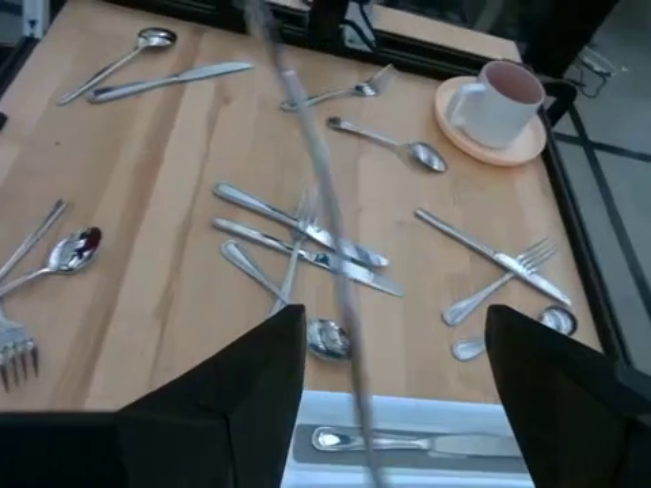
<question>Camera-to-spot at pixel <625, 252> range?</question>
<answer>Depth: 1.847m.</answer>
<question>What's the distance to the spot at pixel <145, 148> from the camera position?</question>
<answer>That's 0.518m.</answer>
<question>What depth does the camera see the spot at pixel <518, 42> at?</question>
<answer>The depth is 2.474m.</answer>
<question>Can you tell how far the spot at pixel <220, 461> is from the camera?</question>
<answer>The depth is 0.057m.</answer>
